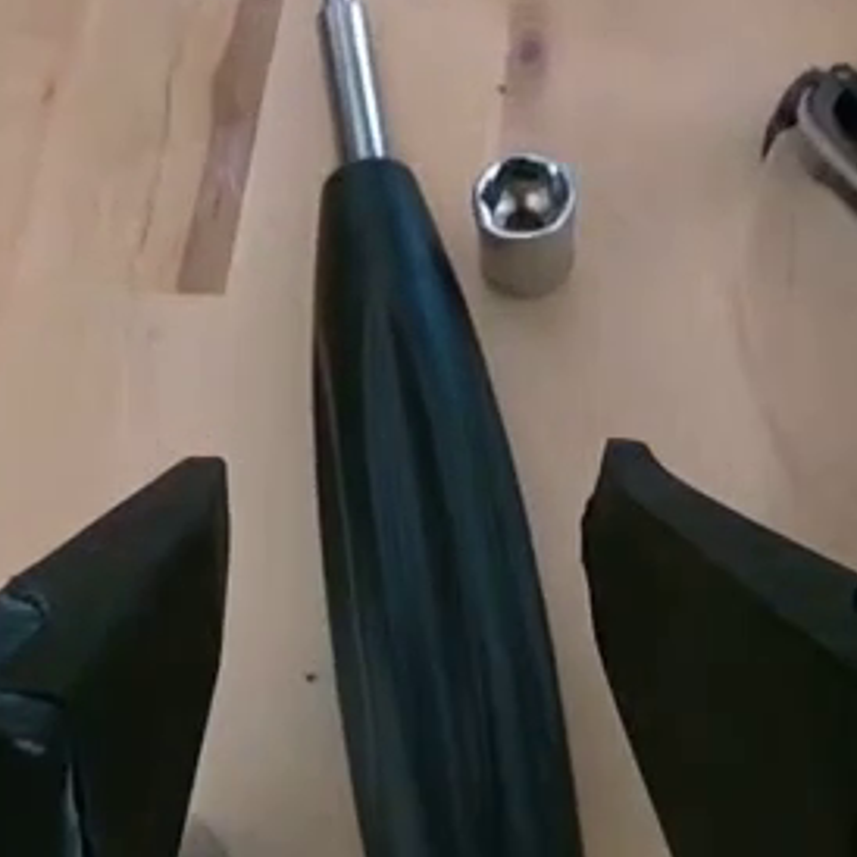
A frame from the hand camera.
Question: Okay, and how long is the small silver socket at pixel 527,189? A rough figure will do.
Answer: About 1 inch.

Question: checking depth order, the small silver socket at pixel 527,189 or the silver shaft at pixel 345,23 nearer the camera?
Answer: The small silver socket.

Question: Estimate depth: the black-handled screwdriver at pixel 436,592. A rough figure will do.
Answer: About 5 inches.

